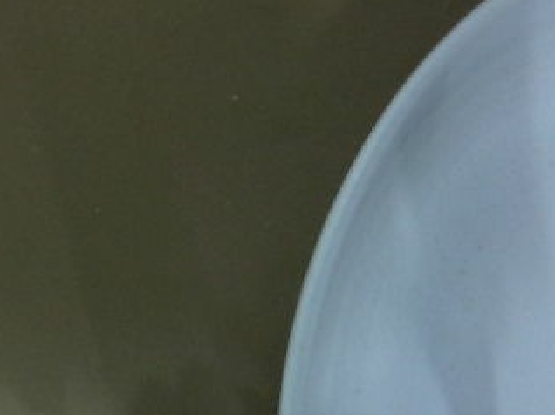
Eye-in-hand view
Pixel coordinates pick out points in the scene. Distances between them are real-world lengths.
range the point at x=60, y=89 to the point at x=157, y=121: 22 mm
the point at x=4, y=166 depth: 174 mm
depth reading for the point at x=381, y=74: 193 mm
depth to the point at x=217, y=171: 187 mm
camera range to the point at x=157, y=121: 181 mm
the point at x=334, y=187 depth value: 196 mm
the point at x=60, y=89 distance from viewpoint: 174 mm
